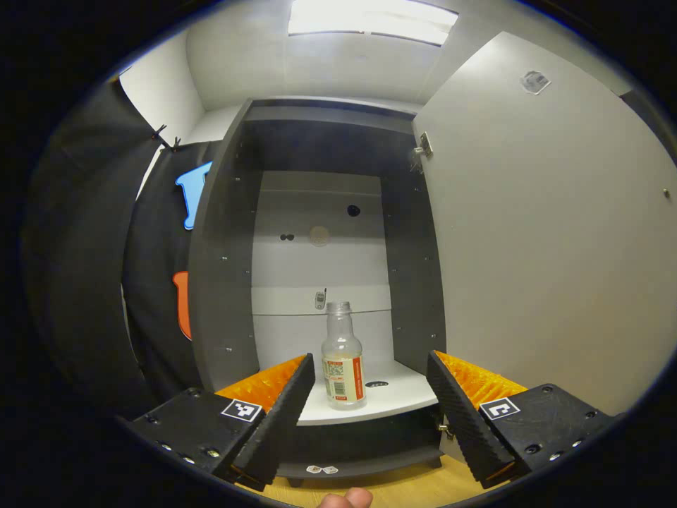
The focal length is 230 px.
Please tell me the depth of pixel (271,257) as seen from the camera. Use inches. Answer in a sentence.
It's about 20.1 inches away.
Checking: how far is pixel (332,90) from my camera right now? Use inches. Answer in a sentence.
I'd say 48.5 inches.
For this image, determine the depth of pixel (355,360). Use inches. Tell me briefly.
10.6 inches from the camera.
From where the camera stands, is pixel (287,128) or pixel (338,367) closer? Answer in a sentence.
Pixel (338,367) is nearer the lens.
